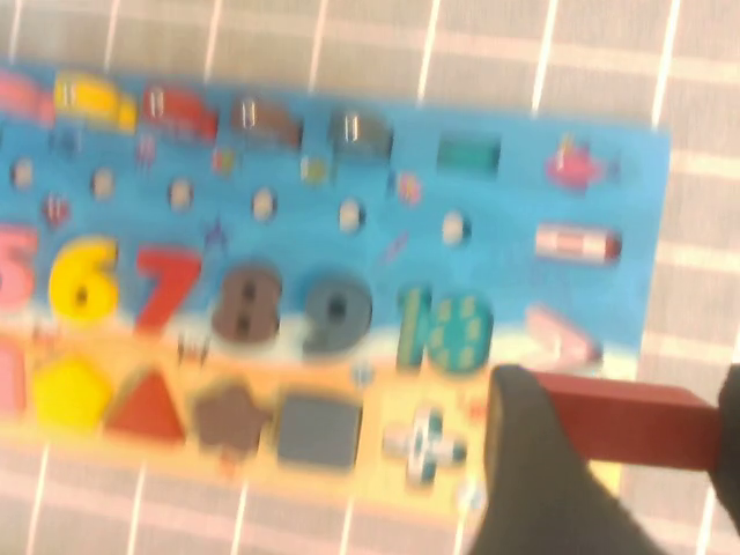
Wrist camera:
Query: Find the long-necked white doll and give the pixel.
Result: not in frame
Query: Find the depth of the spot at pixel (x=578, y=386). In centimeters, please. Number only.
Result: 12.6
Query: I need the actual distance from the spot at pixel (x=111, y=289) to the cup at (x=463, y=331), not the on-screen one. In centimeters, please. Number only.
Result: not in view
